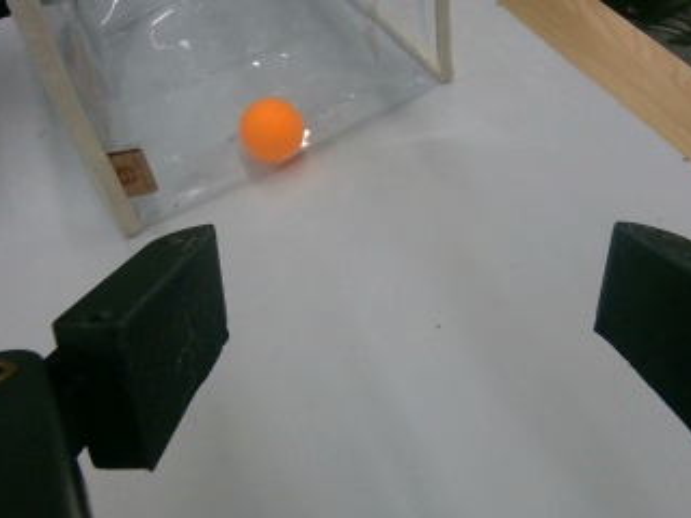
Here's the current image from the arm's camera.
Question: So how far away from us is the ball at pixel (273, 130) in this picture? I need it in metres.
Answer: 0.290

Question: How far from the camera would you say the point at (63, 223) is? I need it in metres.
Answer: 0.308

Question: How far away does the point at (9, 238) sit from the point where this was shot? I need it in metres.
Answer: 0.306

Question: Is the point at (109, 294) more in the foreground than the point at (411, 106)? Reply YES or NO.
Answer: YES

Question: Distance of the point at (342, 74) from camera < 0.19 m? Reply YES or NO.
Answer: NO

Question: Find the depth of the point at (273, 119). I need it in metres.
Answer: 0.290

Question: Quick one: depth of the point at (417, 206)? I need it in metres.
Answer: 0.291

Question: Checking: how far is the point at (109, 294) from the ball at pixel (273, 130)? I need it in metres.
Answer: 0.230

